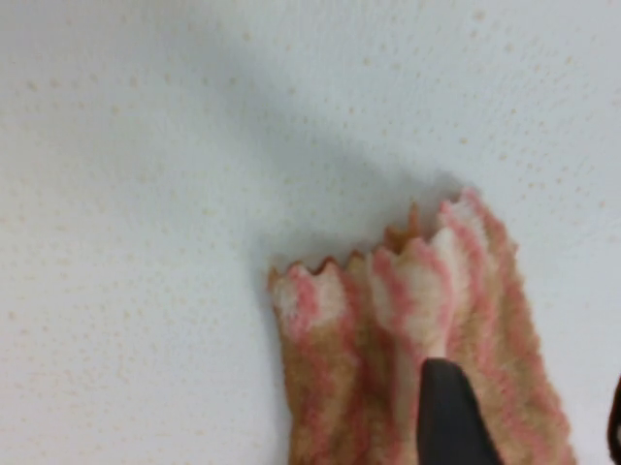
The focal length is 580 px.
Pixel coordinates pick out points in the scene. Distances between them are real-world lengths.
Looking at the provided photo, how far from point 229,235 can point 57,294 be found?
0.218 feet

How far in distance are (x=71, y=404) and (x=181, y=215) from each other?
81 mm

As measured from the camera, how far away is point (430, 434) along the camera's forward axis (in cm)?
8.5

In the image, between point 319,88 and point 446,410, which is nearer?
point 446,410

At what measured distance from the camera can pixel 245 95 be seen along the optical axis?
0.748 feet

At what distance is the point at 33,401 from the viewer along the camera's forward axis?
8.56 inches

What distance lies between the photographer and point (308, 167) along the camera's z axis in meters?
0.232

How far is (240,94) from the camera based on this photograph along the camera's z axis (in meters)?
0.228

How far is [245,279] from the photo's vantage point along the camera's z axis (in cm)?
22.9

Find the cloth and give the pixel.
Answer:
[388,321]

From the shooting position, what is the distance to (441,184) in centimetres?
23.7

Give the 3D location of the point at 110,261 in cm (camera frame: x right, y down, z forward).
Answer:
(-7.2, 0.8, 22.1)

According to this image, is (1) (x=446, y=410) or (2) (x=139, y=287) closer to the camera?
(1) (x=446, y=410)

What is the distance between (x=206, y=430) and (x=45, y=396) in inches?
2.39

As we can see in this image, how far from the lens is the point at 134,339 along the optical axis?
0.223 m

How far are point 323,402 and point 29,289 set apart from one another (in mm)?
116

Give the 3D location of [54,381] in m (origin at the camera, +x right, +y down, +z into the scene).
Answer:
(-0.092, 0.053, 0.219)
